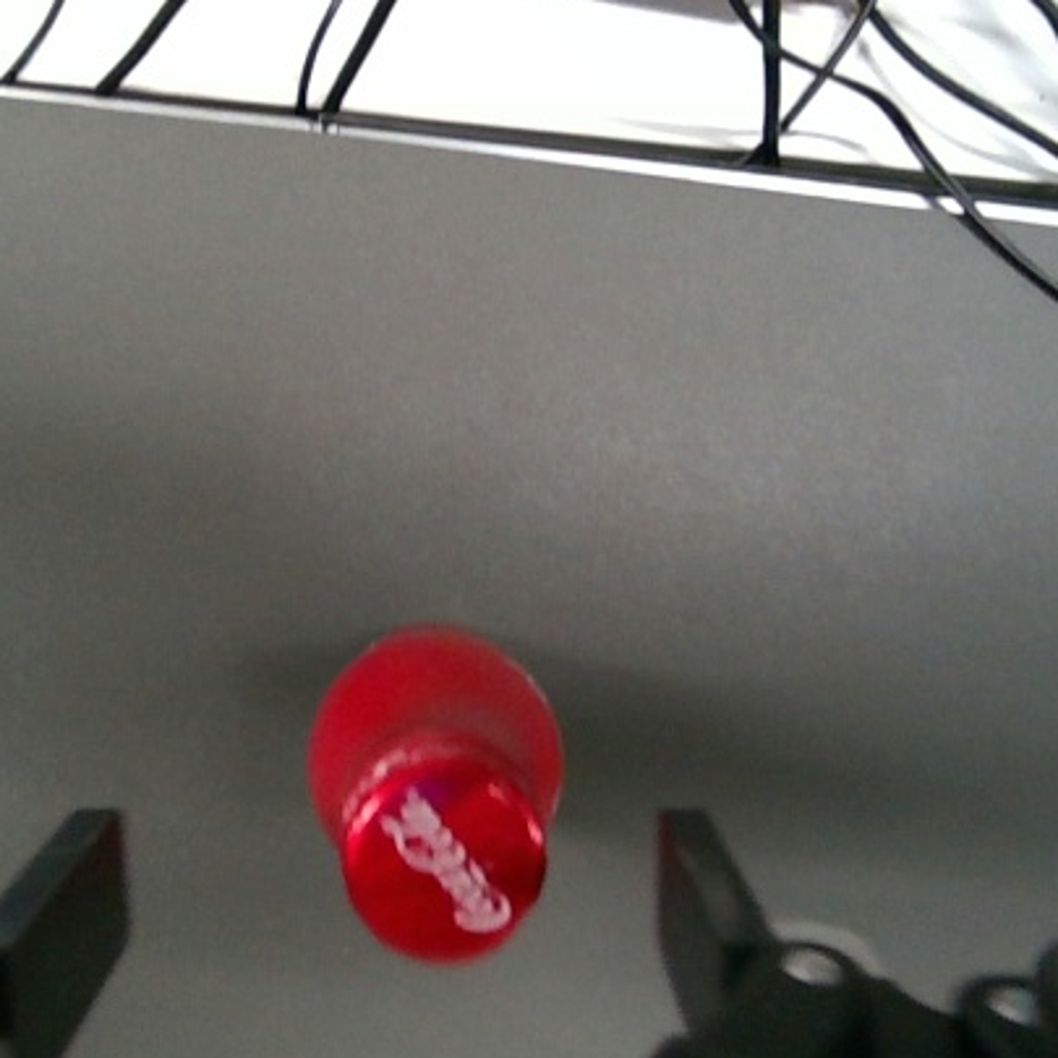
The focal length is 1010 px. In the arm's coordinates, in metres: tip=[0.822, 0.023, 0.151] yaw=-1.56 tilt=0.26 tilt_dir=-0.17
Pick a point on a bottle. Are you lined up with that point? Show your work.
Bottle: at (434, 748)
Where the gripper would land: (382, 811)
Error right in the picture ≈ 0.010 m
Error up in the picture ≈ 0.010 m
Picture right, in the arm's axes = (cos(yaw), sin(yaw)) = (cos(-1.56), sin(-1.56)) = (0.011, -1.000)
Picture up, in the arm's axes = (-sin(yaw), cos(yaw)) = (1.000, 0.011)
Move = error right × picture right + error up × picture up = 0.010 × (0.011, -1.000) + 0.010 × (1.000, 0.011) = (0.010, -0.010) m
Target = tip + move = (0.822, 0.023) + (0.010, -0.010) = (0.832, 0.013) m
Length of the move = √(0.010² + (-0.010)²) = 0.014 m
Lined up (within 0.02 m)? 0.014 < 0.02, so yes
